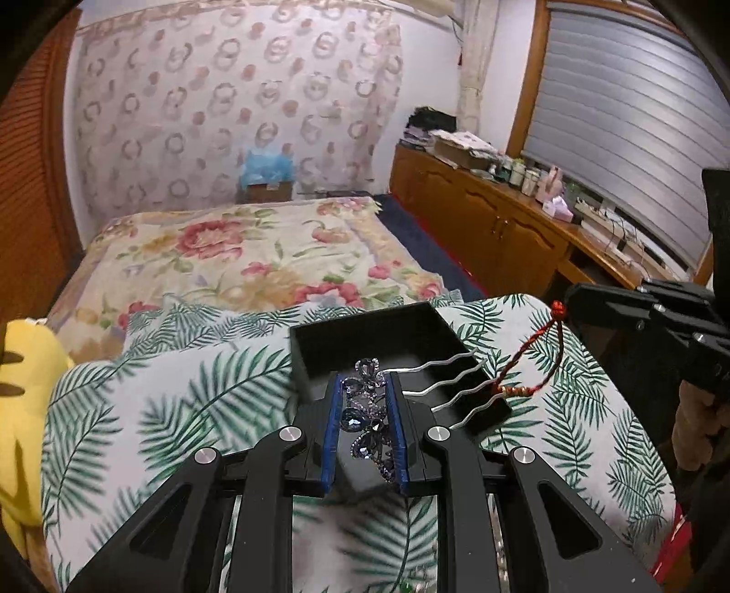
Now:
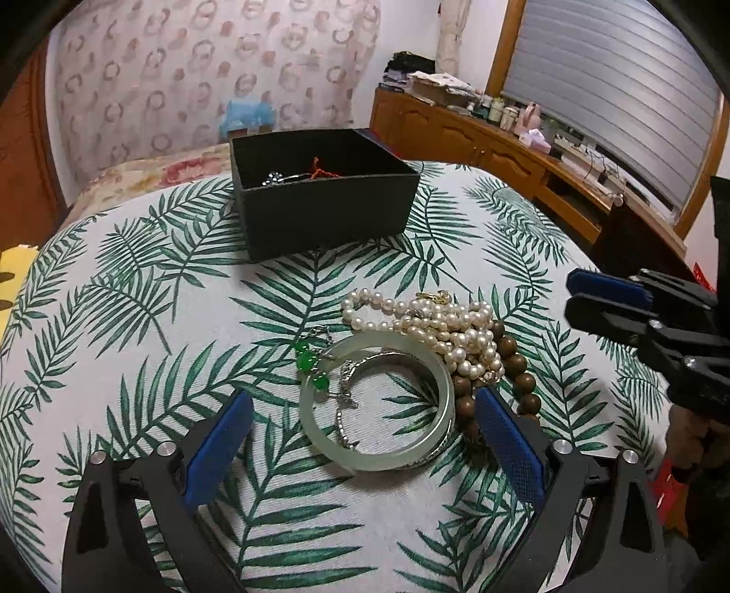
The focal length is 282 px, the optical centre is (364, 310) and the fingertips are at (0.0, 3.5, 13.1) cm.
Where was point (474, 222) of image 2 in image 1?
[535, 400]
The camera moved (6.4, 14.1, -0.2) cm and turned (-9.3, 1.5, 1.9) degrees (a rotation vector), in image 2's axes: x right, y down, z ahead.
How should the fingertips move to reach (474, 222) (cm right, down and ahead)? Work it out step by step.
Same point in image 1: (535, 400)
Lens distortion: too large to triangulate
Depth ~ 27.1 cm
Right of the camera ~ 11.5 cm
Down from the camera ~ -9.3 cm
Offset = (right, down, depth) - fingertips = (11.5, -9.3, 27.1) - (0.0, 3.5, 13.1) = (11.5, -12.8, 14.0) cm
Between the fingers? no
